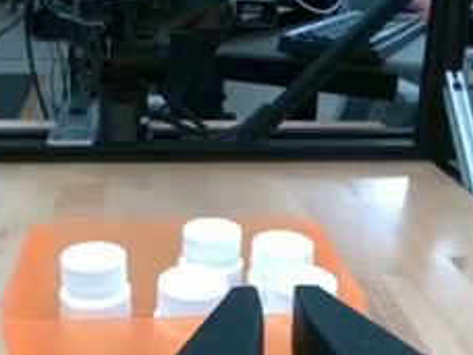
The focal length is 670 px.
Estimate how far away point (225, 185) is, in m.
0.67
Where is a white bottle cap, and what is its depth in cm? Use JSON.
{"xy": [210, 235], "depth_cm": 39.3}
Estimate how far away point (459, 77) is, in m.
0.72
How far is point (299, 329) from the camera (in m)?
0.10
